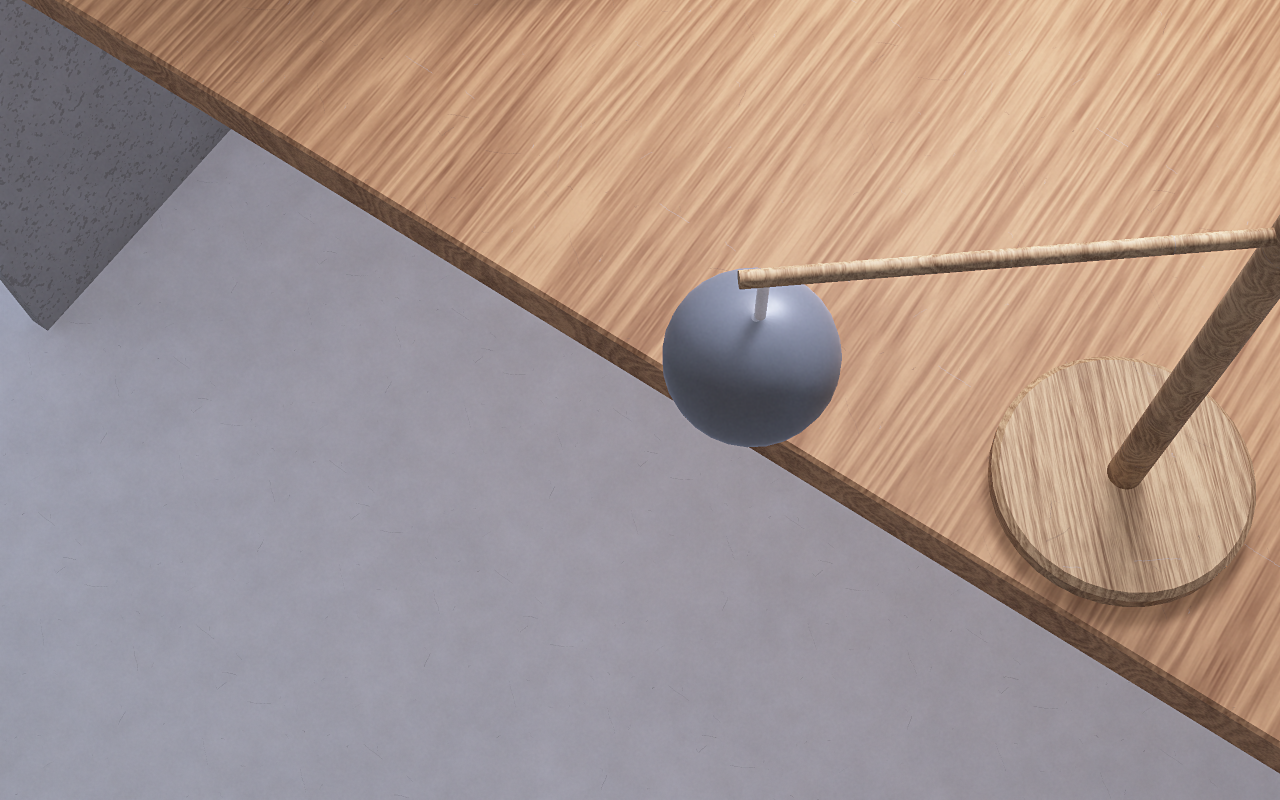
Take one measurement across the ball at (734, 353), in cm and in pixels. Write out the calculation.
Physical size ~ 6.0 cm
Opposite edges: (666, 329), (835, 389)
Size in the image = sqrt((835 - 666)**2 + (389 - 329)**2) = 179 px
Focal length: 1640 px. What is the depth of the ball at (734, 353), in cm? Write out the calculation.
Distance = focal length * physical size / size in the image = 1640 * 6.0 / 179 = 55.0 cm
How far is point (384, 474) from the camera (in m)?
1.562
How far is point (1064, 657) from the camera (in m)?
1.482
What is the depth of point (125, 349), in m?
1.618
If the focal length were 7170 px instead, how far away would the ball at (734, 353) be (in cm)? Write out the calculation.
Distance = focal length * physical size / size in the image = 7170 * 6.0 / 179 = 240.3 cm
